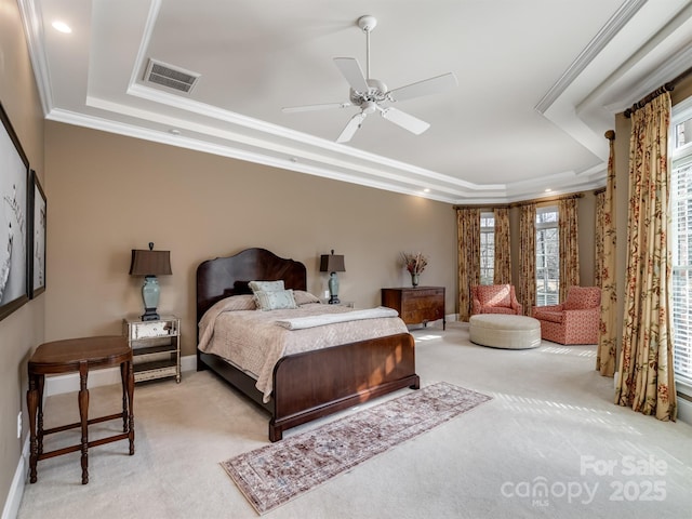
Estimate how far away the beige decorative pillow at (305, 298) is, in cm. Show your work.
Edge pixels: (295, 301), (319, 298)
Real span ~ 33.7 cm
Span in the image = sqrt((319 - 295)**2 + (301 - 298)**2) = 24 px
Focal length ~ 350 px
Depth = focal length * real span / span in the image = 350 * 33.7 / 24 = 491.5 cm
